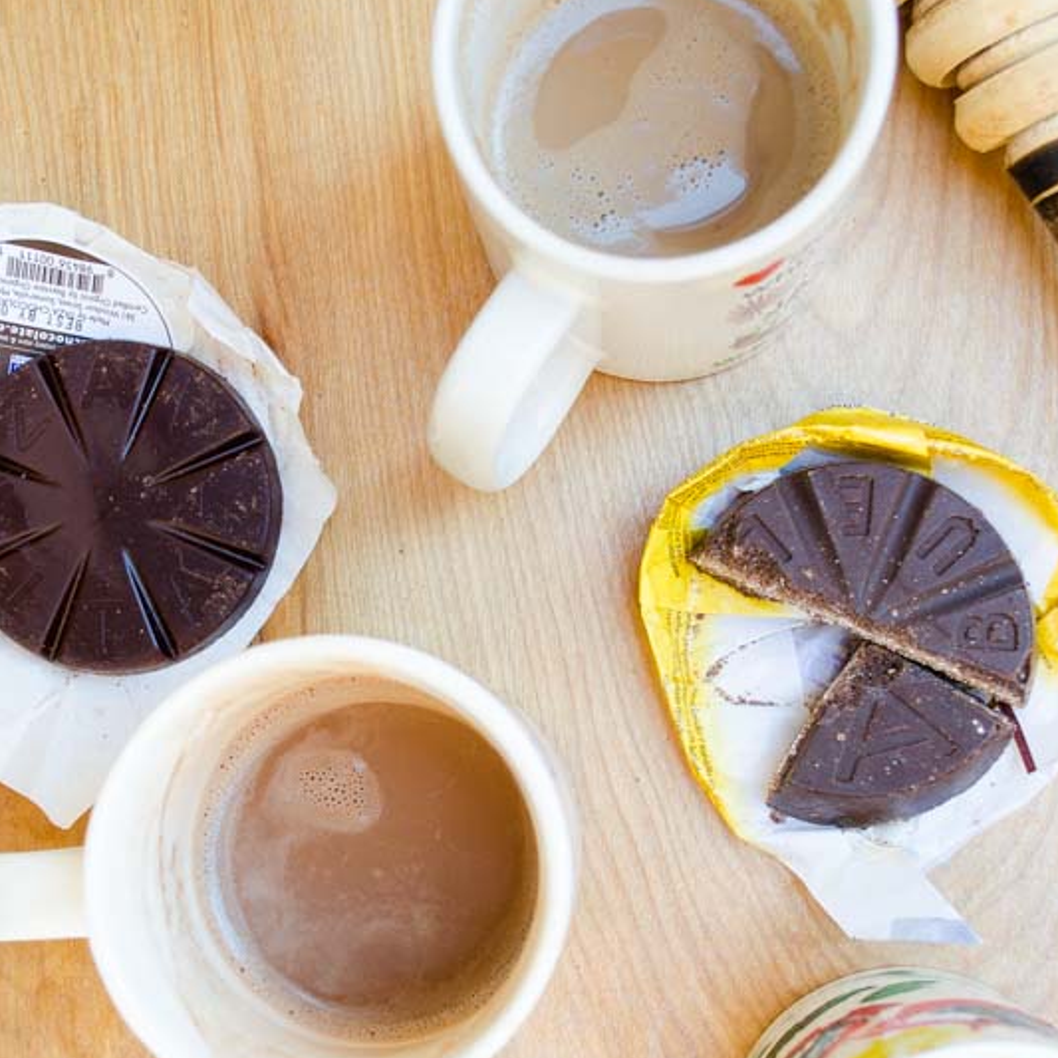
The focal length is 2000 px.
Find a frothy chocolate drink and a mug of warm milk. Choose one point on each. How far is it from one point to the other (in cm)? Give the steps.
Frothy chocolate drink: pixel (663, 106), depth ≈ 39.1 cm
Mug of warm milk: pixel (650, 116), depth ≈ 39.1 cm
Offset across the image ≈ 0.3 cm
Depth offset = 39.1 - 39.1 = 0.0 cm
Total distance = √(offset across the image² + depth offset²) = √(0.3² + 0.0²) = 0.3 cm
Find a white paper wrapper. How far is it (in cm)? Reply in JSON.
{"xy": [794, 660], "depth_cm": 42.3}
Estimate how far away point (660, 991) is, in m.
0.42
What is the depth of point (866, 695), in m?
0.41
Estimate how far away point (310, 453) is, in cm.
42.0
